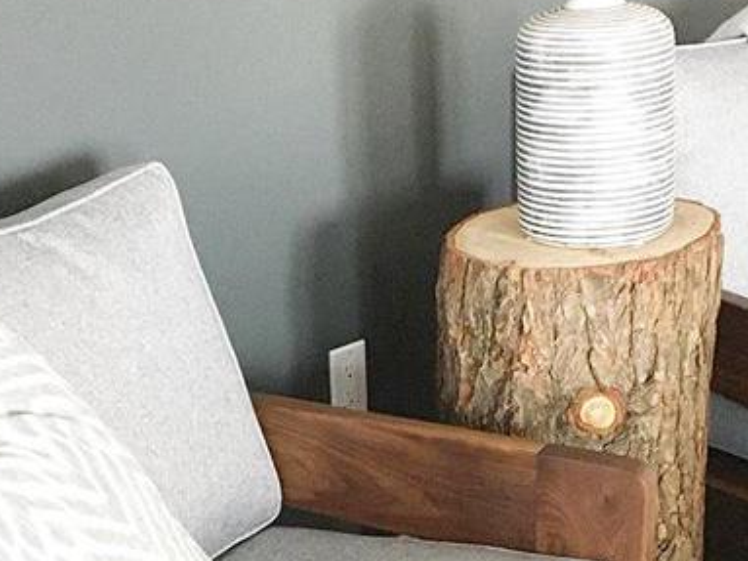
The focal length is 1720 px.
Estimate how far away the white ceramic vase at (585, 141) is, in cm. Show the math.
Edge pixels: (594, 8), (594, 249)
Physical span ≈ 27.4 cm
Apparent span = 249 − 8 = 241 px
Distance from the camera = focal length × physical span / apparent span = 1720 × 27.4 / 241 = 195.6 cm
